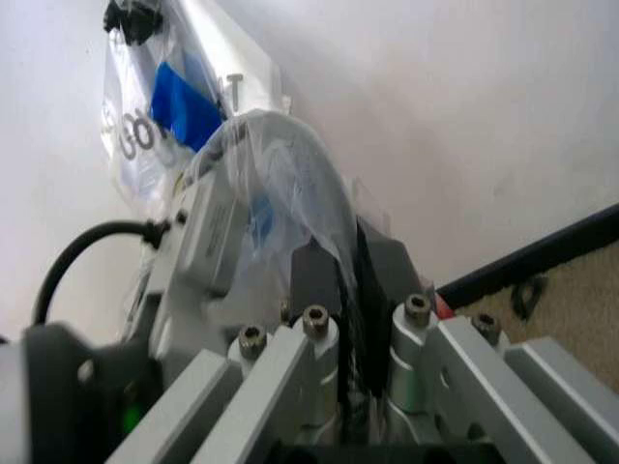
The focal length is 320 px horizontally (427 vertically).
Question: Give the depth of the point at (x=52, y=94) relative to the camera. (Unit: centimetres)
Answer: Approximately 42.0 cm

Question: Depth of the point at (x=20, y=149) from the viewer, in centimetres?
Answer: Approximately 45.2 cm

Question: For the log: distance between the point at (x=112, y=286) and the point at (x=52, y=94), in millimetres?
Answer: Approximately 251 mm

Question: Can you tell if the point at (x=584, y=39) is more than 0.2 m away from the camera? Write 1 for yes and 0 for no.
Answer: 1

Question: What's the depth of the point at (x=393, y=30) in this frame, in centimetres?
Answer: Approximately 38.9 cm

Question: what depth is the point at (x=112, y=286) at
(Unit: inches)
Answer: Approximately 21.9 in

